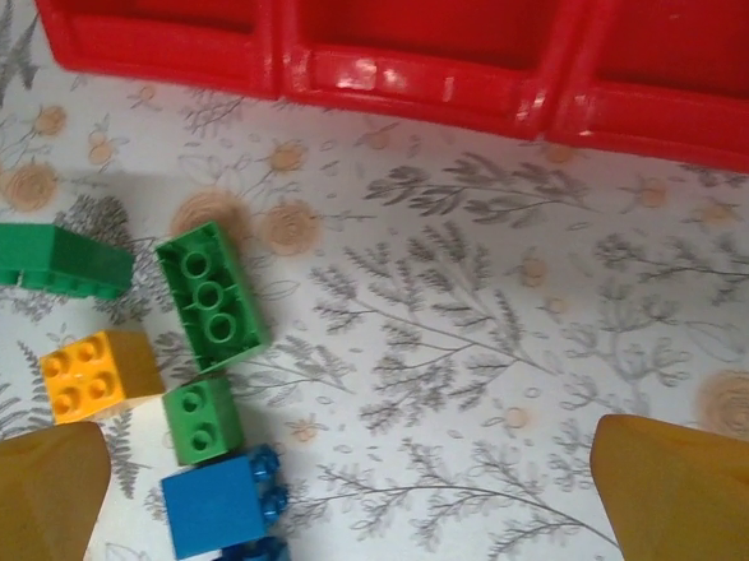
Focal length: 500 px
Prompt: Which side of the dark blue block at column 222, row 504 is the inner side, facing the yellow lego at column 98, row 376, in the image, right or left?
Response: left

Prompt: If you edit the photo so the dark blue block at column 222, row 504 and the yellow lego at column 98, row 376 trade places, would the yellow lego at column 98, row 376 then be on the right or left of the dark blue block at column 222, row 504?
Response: right

